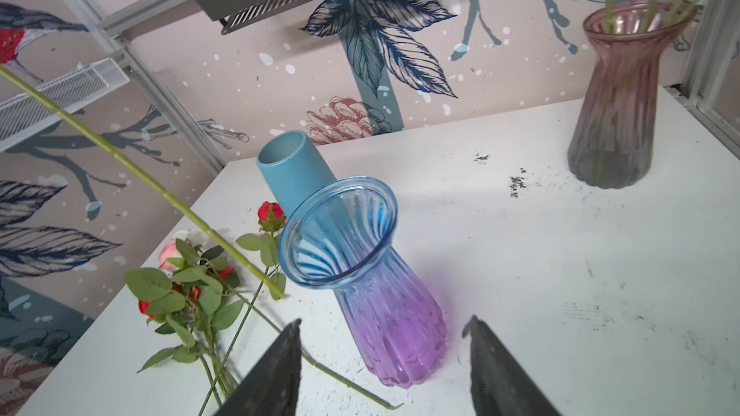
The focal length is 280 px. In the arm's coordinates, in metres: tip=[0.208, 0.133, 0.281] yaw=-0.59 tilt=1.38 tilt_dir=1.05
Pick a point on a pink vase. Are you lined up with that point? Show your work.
Pink vase: at (610, 153)
Going straight down, the gripper lands: below the picture
Error right in the picture ≈ 0.257 m
Error up in the picture ≈ 0.280 m
Picture right, in the arm's axes = (cos(yaw), sin(yaw)) = (cos(-0.59), sin(-0.59)) = (0.831, -0.556)
Picture up, in the arm's axes = (-sin(yaw), cos(yaw)) = (0.556, 0.831)
Move = error right × picture right + error up × picture up = 0.257 × (0.831, -0.556) + 0.280 × (0.556, 0.831) = (0.369, 0.090) m
Target = tip + move = (0.208, 0.133) + (0.369, 0.090) = (0.577, 0.223) m
Distance to move = √(0.369² + 0.090²) = 0.380 m
Lined up (within 0.02 m)? 0.380 ≥ 0.02, so no
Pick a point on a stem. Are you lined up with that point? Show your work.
Stem: at (665, 24)
Going straight down, the gripper lands: below the picture
Error right in the picture ≈ 0.291 m
Error up in the picture ≈ 0.282 m
Picture right, in the arm's axes = (cos(yaw), sin(yaw)) = (cos(-0.59), sin(-0.59)) = (0.831, -0.556)
Picture up, in the arm's axes = (-sin(yaw), cos(yaw)) = (0.556, 0.831)
Move = error right × picture right + error up × picture up = 0.291 × (0.831, -0.556) + 0.282 × (0.556, 0.831) = (0.399, 0.073) m
Target = tip + move = (0.208, 0.133) + (0.399, 0.073) = (0.607, 0.206) m
Distance to move = √(0.399² + 0.073²) = 0.406 m
Lined up (within 0.02 m)? 0.406 ≥ 0.02, so no
